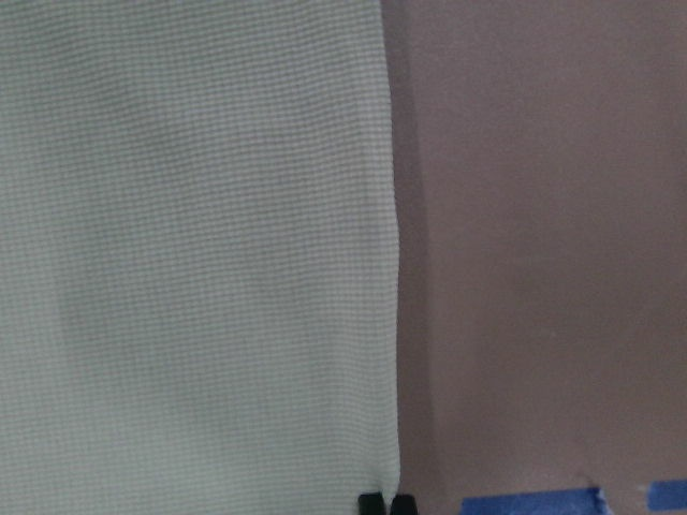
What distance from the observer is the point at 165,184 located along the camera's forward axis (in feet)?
0.493

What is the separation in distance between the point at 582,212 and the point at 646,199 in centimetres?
2.0

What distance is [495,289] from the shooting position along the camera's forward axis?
0.154m

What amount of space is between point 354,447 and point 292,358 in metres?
0.034

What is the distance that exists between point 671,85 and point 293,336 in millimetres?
139

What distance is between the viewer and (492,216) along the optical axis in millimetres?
153

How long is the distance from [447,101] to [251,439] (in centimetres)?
12.1

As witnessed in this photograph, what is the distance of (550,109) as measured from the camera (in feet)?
0.494

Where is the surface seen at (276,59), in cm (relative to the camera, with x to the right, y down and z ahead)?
(-2.0, -5.9, 14.8)

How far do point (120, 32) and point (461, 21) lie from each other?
0.332ft

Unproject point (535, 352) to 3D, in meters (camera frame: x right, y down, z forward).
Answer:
(0.060, 0.030, 0.156)

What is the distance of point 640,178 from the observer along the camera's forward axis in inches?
5.99

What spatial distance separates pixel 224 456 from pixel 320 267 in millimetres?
67

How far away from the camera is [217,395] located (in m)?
0.155

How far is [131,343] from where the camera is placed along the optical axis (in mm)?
154

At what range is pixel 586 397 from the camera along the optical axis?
0.514 ft

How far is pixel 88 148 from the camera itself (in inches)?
5.91

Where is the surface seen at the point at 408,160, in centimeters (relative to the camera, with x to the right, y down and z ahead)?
(1.9, -2.9, 15.1)
